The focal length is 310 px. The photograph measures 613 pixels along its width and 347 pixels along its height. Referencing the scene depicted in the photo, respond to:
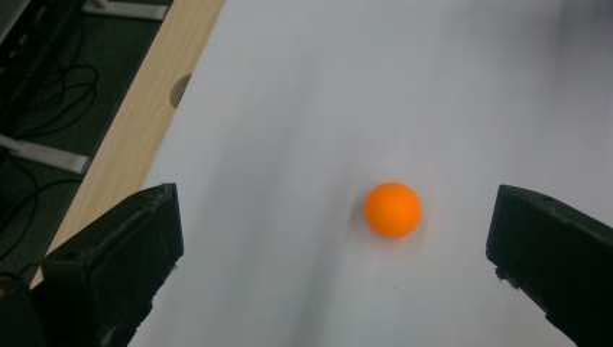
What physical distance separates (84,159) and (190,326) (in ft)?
3.914

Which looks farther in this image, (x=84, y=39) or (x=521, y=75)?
(x=84, y=39)

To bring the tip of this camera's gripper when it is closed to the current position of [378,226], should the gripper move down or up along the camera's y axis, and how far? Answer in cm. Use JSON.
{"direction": "down", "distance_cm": 2.9}

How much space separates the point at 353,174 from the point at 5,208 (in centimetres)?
154.2

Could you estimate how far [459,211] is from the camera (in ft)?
0.789

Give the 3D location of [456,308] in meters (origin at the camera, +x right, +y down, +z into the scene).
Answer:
(0.106, 0.095, 0.220)

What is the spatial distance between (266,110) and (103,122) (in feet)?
4.042

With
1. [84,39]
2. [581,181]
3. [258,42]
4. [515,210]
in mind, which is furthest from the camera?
[84,39]

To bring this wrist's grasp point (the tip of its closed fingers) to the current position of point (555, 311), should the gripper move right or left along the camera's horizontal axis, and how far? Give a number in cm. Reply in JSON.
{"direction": "right", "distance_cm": 4.3}

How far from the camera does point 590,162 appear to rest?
23.2 centimetres

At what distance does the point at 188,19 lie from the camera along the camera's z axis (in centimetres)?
40.3

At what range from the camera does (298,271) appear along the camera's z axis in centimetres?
25.2

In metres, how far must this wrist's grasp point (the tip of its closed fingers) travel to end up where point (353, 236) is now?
0.147

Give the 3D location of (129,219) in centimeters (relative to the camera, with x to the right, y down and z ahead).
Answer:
(-3.8, 1.0, 6.7)

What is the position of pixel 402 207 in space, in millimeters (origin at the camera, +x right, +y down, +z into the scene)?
(66, 23, 214)

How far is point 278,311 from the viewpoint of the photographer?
0.804ft

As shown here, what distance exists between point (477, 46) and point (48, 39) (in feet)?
6.342

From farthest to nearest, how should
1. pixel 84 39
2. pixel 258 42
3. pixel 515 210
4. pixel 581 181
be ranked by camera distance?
pixel 84 39
pixel 258 42
pixel 581 181
pixel 515 210

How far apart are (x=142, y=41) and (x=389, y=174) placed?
4.830ft

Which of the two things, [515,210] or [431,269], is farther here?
[431,269]

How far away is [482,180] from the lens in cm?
24.5

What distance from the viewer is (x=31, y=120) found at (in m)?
1.342

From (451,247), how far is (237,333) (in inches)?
6.99

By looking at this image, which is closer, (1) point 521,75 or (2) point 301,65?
(1) point 521,75

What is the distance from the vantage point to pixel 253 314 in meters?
0.248

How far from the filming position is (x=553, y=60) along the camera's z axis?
0.860ft

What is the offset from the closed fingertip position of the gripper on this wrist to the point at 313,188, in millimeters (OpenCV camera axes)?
(-4, 6, 159)
